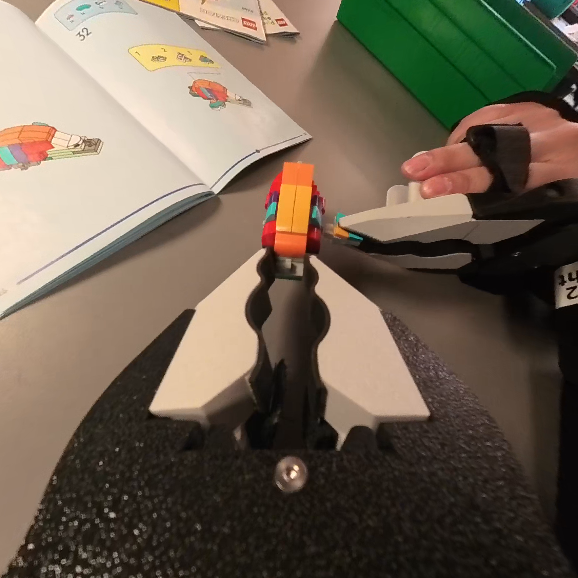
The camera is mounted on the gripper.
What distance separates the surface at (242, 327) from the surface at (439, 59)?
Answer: approx 42.8 cm
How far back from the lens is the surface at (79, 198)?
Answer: Roughly 13.7 cm from the viewpoint.
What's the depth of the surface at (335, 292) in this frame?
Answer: 10.4 cm, roughly.
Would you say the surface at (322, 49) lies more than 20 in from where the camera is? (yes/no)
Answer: No.
